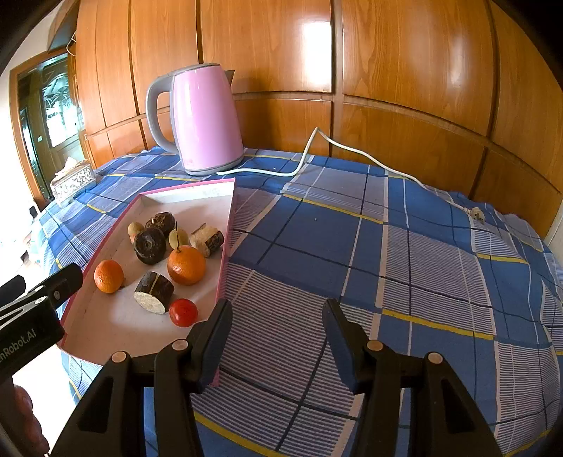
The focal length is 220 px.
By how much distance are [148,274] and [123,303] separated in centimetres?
6.1

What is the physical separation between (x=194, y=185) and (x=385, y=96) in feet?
1.393

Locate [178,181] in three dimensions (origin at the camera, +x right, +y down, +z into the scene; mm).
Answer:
(-207, -134, 409)

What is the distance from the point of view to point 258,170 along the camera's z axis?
40.1 cm

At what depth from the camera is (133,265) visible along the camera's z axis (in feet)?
0.748

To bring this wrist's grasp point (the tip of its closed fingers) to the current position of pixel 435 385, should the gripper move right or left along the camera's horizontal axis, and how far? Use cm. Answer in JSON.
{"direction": "right", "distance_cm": 5.3}

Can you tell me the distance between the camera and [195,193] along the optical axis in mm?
334

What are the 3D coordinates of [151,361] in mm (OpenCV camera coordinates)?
(-50, 46, 67)

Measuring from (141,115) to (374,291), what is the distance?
0.941 meters

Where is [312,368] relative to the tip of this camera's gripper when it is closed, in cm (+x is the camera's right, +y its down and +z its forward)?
(2.7, 5.9, 1.8)

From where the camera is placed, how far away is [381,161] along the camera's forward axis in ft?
1.418

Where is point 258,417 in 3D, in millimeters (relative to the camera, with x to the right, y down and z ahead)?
(-13, 121, 117)

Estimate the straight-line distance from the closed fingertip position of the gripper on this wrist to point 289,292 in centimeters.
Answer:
7.7

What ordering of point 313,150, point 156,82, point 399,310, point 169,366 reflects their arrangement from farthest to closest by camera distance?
point 313,150 > point 156,82 > point 399,310 > point 169,366

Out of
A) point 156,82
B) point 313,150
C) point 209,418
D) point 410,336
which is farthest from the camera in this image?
point 313,150

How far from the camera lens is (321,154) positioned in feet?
1.599

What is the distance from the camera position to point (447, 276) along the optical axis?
0.210 m

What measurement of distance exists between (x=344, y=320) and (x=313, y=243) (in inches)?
6.80

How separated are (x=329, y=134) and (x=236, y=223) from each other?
13.12 inches

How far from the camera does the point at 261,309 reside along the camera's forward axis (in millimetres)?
189

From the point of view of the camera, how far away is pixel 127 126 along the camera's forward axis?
673 millimetres

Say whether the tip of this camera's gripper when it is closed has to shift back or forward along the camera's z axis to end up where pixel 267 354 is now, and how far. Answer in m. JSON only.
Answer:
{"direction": "forward", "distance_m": 0.028}

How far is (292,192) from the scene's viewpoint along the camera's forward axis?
0.345 m

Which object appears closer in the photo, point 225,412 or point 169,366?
point 169,366

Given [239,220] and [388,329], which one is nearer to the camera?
[388,329]

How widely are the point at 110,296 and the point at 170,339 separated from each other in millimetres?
107
